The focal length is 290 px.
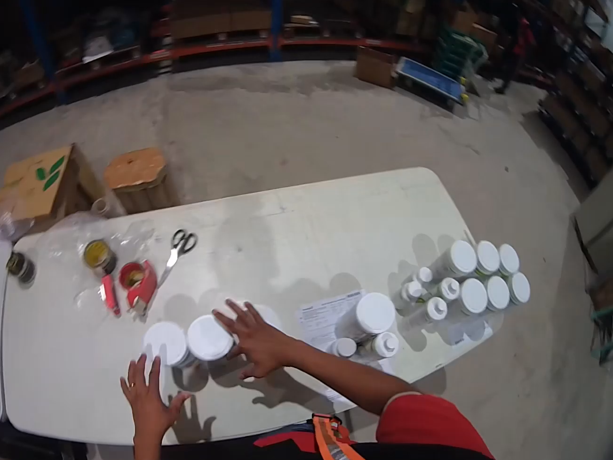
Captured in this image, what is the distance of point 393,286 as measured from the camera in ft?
2.884

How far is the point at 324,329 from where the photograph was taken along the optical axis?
79.0 centimetres

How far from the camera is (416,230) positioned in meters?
0.981

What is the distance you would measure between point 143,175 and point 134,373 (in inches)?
40.31

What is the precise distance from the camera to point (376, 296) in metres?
0.659

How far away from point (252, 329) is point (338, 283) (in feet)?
1.263

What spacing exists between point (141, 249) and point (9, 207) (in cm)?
71.4

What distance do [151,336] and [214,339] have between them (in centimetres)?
13.9

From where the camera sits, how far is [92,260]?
0.692 m

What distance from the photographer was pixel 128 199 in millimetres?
1215

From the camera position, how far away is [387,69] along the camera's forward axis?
8.671 ft

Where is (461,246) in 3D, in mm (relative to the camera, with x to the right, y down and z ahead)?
(451, 51, 750)

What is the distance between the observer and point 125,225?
777mm

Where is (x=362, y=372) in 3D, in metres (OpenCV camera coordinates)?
(0.106, 0.246, 0.459)

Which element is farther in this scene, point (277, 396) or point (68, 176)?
point (68, 176)

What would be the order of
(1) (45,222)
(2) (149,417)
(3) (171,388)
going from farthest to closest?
(1) (45,222) > (3) (171,388) > (2) (149,417)

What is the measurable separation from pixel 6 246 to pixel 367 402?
1282 mm

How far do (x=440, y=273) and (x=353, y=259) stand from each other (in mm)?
282

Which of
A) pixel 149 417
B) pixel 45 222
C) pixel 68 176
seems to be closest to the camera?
pixel 149 417

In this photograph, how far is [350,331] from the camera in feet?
2.364

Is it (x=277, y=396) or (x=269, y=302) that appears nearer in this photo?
(x=277, y=396)

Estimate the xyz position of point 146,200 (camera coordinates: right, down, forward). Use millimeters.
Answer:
(-782, -139, 1263)

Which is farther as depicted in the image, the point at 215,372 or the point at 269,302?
the point at 269,302
